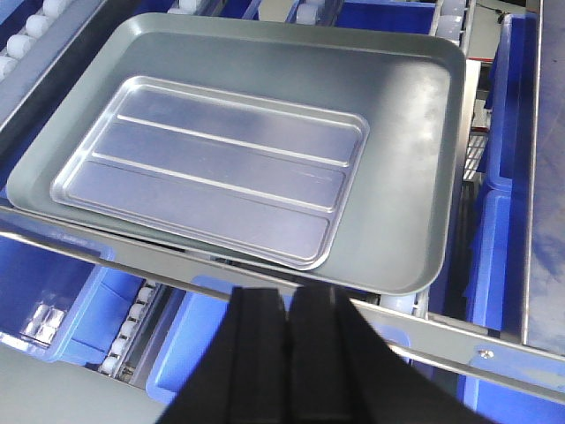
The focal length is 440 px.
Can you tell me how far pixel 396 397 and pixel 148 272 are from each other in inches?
12.59

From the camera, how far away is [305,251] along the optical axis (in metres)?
0.30

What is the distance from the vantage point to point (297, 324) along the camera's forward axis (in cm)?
9.2

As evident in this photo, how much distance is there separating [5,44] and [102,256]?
11.77 inches

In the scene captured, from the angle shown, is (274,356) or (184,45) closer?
(274,356)

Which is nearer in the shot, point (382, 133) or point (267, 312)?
point (267, 312)

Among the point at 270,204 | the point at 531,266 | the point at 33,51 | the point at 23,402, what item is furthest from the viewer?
the point at 23,402

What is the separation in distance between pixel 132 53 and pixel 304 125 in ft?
0.67

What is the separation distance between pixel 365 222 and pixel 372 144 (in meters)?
0.07

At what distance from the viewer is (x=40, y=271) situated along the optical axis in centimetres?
90.9

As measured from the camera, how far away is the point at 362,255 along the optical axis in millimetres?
298

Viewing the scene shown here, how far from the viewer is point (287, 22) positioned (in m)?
0.47

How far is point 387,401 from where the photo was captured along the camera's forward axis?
0.07 metres

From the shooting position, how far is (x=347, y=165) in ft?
1.11

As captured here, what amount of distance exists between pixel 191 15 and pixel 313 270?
307 millimetres

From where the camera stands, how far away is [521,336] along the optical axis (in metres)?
0.24

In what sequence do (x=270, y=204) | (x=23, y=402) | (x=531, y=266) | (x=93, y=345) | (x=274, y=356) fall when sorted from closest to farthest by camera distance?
(x=274, y=356), (x=531, y=266), (x=270, y=204), (x=93, y=345), (x=23, y=402)

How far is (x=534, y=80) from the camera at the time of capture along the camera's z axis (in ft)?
1.13

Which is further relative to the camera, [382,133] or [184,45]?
[184,45]

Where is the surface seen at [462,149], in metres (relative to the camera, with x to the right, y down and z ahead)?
(0.147, -0.039, 0.356)

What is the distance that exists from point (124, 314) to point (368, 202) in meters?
0.73

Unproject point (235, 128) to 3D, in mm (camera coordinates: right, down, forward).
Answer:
(-40, -60, 375)

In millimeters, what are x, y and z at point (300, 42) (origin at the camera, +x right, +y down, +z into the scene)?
(18, -151, 425)
